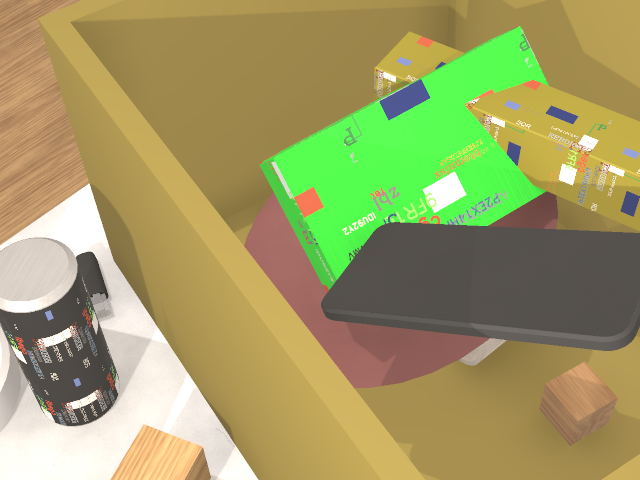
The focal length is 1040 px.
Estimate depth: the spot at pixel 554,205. about 62.4 cm
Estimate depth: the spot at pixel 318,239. about 56.3 cm
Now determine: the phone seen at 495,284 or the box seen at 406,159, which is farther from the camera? the box
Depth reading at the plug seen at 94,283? about 72.4 cm
